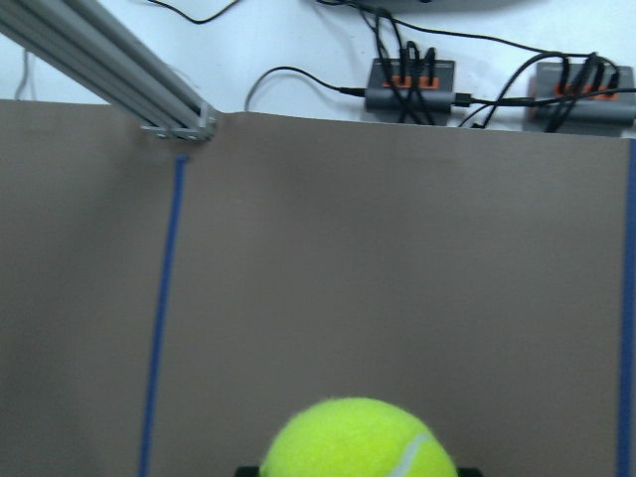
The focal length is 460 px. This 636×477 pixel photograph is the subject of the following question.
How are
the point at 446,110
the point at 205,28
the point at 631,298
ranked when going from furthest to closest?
the point at 205,28 > the point at 446,110 > the point at 631,298

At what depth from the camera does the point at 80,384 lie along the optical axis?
0.432 meters

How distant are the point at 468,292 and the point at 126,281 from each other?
0.313 meters

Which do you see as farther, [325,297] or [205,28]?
[205,28]

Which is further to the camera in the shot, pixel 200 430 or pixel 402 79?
pixel 402 79

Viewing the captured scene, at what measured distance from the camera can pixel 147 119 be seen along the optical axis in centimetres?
42.4

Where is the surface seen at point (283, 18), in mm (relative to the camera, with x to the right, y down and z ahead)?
(-41, -260, 545)

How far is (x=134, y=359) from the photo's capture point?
425mm

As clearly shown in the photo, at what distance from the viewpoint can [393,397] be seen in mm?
378

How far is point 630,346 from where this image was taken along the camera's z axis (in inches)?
13.80

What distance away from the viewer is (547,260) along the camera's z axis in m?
0.370

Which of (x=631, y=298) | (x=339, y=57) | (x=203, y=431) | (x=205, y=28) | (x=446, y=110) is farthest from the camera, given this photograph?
(x=205, y=28)

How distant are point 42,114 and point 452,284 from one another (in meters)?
0.449

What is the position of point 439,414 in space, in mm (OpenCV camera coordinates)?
(98, 143, 369)

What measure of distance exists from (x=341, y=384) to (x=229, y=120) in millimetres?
263

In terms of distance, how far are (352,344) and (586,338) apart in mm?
184

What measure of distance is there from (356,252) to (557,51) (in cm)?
31.4

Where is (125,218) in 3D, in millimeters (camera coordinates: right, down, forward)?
(-188, -18, 448)

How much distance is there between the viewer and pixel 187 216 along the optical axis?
0.435 meters

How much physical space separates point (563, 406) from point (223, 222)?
12.71 inches

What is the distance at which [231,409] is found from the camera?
0.402 metres

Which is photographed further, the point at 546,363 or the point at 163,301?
the point at 163,301

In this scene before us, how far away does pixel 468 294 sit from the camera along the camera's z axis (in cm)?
37.7
